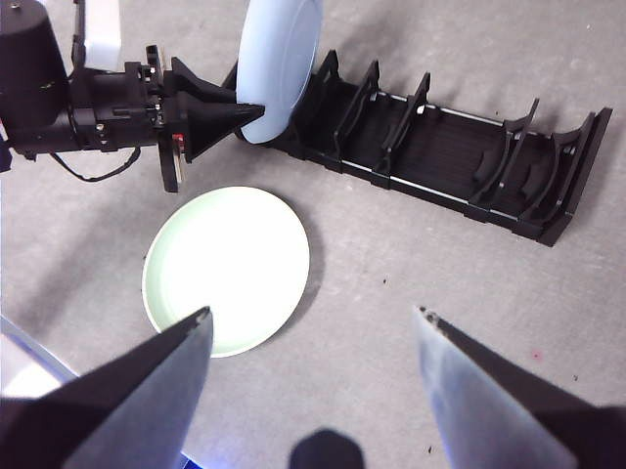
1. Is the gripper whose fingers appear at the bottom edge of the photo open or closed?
The gripper at the bottom edge of the photo is open.
2. In this photo, does the table @ [392, 254] lie less than 700 millimeters from the point the shot was taken from? True or false?
True
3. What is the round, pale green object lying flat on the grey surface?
A plate
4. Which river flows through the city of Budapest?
The Danube flows through the city of Budapest.
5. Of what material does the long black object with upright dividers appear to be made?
It appears to be made of a rigid material, probably plastic or metal.
